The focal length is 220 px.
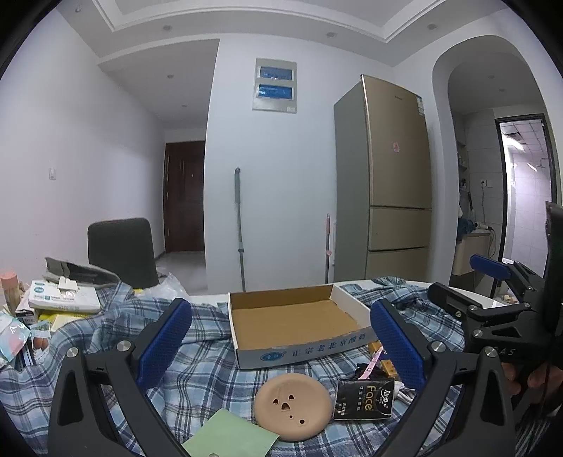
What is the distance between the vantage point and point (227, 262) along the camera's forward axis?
147.9cm

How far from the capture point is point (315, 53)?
134.1 cm

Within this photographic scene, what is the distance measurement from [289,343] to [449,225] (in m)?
1.686

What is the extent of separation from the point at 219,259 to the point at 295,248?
0.546 m

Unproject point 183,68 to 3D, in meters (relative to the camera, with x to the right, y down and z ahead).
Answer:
(-1.058, -1.834, 1.617)

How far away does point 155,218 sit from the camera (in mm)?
3299

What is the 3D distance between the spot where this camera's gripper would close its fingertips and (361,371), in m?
0.191

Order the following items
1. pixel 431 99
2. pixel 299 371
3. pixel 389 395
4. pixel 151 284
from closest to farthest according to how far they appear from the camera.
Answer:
pixel 389 395 → pixel 299 371 → pixel 151 284 → pixel 431 99

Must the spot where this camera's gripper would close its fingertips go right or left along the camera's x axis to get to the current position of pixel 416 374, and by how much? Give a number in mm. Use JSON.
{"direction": "right", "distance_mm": 52}

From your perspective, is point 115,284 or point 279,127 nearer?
point 115,284

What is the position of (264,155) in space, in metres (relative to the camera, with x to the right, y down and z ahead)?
(-0.120, -0.569, 1.426)

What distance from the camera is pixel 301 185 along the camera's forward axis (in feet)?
4.941

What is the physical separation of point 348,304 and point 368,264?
813mm

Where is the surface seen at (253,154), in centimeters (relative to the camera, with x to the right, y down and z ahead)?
(-19.4, -57.4, 141.0)

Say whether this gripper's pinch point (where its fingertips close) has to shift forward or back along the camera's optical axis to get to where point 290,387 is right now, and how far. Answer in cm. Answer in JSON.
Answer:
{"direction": "forward", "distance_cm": 5.8}

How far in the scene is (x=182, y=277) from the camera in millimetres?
2672

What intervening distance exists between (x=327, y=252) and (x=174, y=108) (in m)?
3.155

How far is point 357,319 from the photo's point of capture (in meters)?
0.384

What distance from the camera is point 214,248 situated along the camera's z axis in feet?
4.749

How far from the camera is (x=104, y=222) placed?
73.8 cm

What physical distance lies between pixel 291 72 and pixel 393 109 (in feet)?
2.835

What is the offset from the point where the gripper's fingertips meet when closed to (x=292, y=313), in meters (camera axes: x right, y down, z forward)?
(0.023, 0.121, 0.295)

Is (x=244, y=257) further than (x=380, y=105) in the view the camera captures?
Yes

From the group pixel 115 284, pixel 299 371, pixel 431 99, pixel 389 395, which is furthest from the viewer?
pixel 431 99

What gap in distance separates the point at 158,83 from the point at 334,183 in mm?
2389

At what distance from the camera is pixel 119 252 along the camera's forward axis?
803mm

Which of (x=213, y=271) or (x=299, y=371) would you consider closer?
(x=299, y=371)
